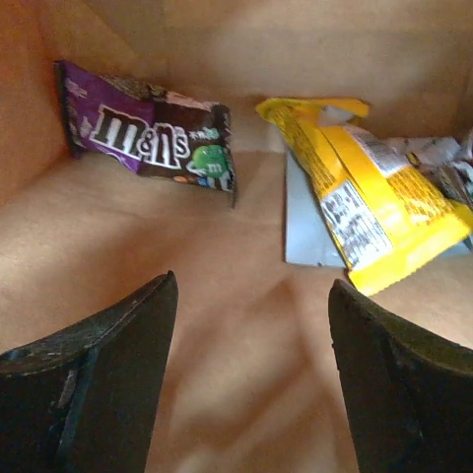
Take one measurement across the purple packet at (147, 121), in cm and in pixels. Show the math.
Physical size ≈ 4.9 cm
Opposite edges: (133, 171), (158, 87)
Size in pixels = sqrt((158 - 133)^2 + (171 - 87)^2) = 88 px
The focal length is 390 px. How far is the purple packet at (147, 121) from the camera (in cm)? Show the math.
Distance from the camera = focal length * physical size / size in pixels = 390 * 4.9 / 88 = 21.7 cm
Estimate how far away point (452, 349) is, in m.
0.08
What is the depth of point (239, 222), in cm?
21.2
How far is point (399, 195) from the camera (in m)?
0.18
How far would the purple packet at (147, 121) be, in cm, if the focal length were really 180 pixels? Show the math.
Distance from the camera = focal length * physical size / size in pixels = 180 * 4.9 / 88 = 10.0 cm
